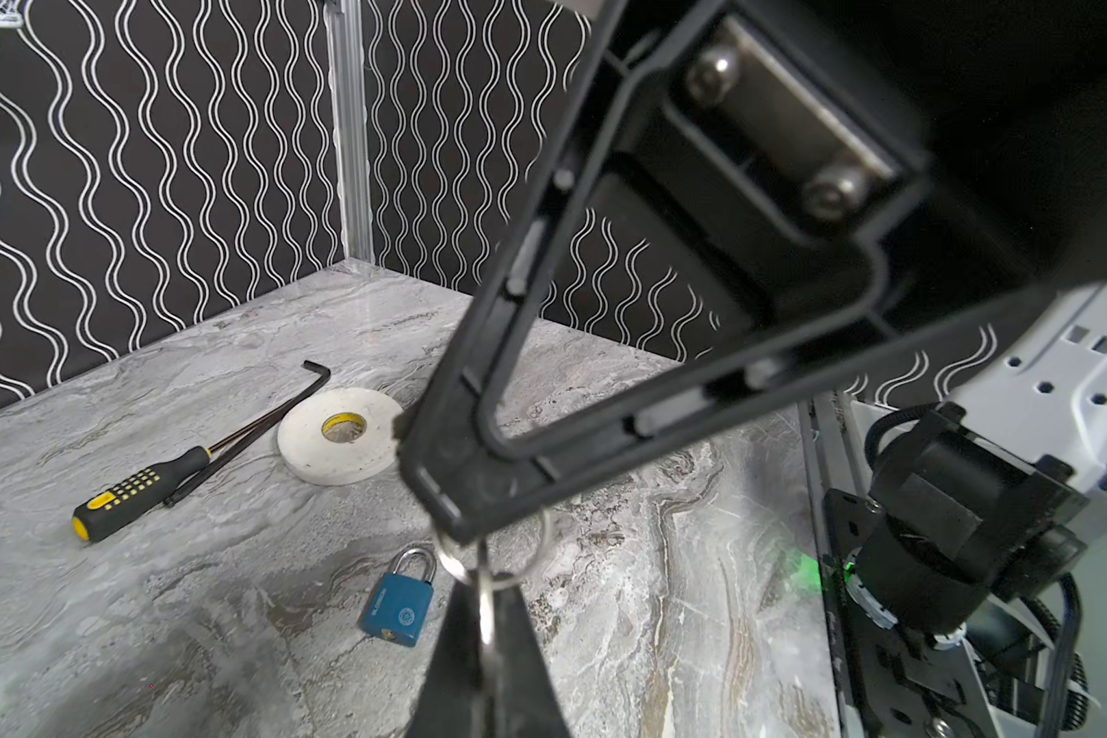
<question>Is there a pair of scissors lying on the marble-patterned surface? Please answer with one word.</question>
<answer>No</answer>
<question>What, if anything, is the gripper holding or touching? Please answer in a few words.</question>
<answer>A thin metal ring</answer>
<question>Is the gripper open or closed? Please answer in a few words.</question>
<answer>Closed, or nearly so</answer>
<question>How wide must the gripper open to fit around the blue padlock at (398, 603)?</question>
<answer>Probably around 3.7cm.</answer>
